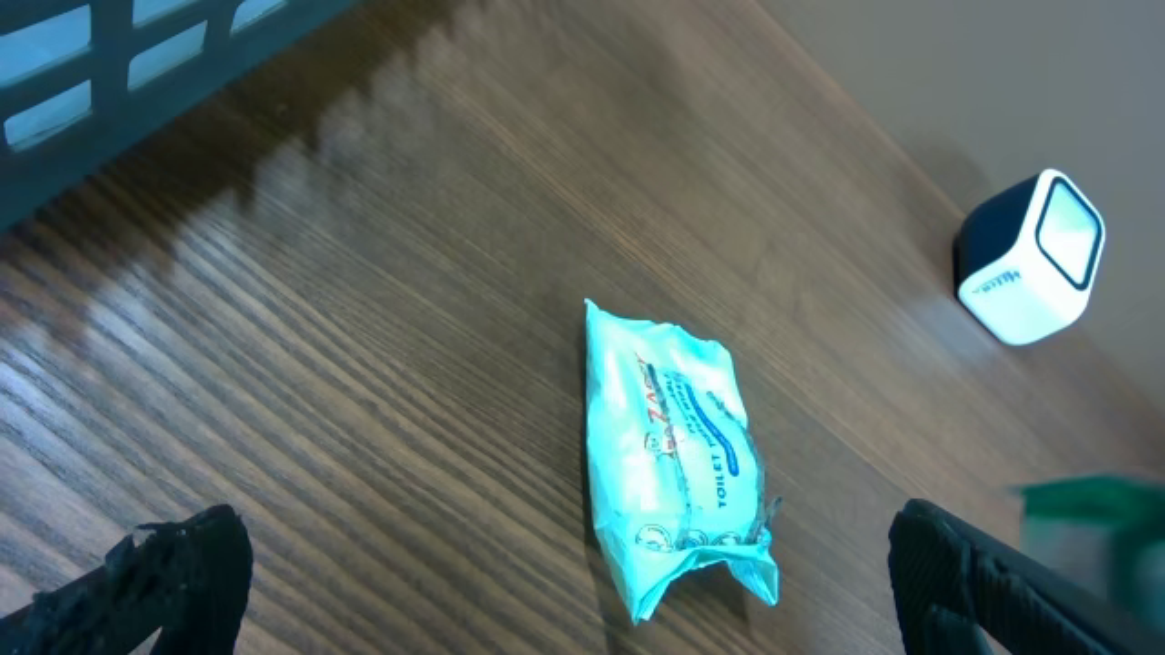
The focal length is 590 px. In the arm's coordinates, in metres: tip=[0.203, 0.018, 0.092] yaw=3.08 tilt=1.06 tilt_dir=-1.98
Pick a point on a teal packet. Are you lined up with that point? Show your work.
Teal packet: pixel (678, 472)
Spot straight below the gripper: (389, 589)
Error right in the image ≈ 0.084 m
Error up in the image ≈ 0.040 m
Image right, in the arm's axes = (cos(yaw), sin(yaw)) = (cos(3.08), sin(3.08)) = (-0.998, 0.062)
Image up, in the arm's axes = (-sin(yaw), cos(yaw)) = (-0.062, -0.998)
Move = error right × image right + error up × image up = 0.084 × (-0.998, 0.062) + 0.040 × (-0.062, -0.998) = (-0.086, -0.035) m
Goal = tip + move = (0.203, 0.018) + (-0.086, -0.035) = (0.117, -0.017) m
Length of the move = √((-0.086)² + (-0.035)²) = 0.093 m
Lined up (within 0.02 m)? 0.093 ≥ 0.02, so no
